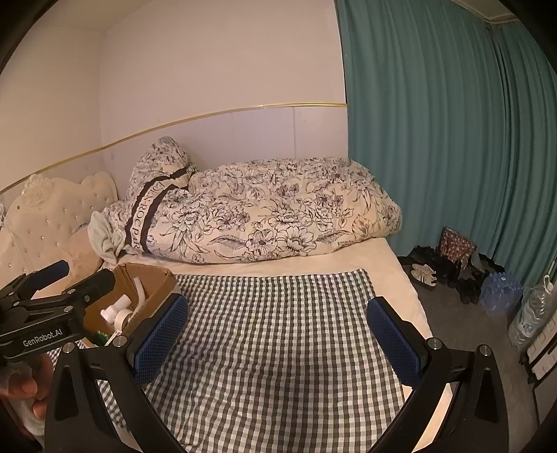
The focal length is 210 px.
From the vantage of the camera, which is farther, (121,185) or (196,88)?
(121,185)

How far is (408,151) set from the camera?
1189 mm

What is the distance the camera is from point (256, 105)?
116.7 centimetres

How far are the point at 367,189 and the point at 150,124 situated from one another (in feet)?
5.110

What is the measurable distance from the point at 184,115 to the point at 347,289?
145.5cm

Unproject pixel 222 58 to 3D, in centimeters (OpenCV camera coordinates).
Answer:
(-36.3, -114.6, 102.3)

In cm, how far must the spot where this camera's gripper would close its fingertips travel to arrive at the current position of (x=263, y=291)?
49.7

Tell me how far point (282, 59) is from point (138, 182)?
1095 millimetres

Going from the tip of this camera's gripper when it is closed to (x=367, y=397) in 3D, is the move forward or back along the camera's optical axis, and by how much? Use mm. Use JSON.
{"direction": "forward", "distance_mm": 160}

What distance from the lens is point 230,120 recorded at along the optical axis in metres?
1.225

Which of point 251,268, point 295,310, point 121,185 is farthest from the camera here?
point 121,185

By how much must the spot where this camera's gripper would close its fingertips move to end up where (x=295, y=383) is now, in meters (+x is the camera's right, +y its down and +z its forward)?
(0.033, 0.256, 0.217)

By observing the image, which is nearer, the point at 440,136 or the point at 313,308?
the point at 313,308

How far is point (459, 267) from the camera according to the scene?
3.931 ft

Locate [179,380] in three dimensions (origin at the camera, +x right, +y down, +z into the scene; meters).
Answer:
(-0.216, 0.320, 0.354)

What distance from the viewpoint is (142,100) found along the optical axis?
1180 millimetres

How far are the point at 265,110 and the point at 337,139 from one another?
1.566ft

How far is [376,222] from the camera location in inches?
29.39

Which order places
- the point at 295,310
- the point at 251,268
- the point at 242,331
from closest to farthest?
the point at 242,331, the point at 295,310, the point at 251,268

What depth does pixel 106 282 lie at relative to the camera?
12.7 centimetres

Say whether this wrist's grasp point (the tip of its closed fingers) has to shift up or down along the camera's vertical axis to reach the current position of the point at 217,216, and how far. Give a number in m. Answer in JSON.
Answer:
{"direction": "up", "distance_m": 0.098}

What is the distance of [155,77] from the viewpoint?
109.2 cm

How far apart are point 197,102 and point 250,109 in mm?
387

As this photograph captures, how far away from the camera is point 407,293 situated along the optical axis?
1.678 ft

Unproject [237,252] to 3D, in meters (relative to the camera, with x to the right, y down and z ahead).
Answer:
(-0.135, 0.060, 0.716)

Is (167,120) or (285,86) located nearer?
(285,86)

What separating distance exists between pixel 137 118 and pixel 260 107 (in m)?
1.018
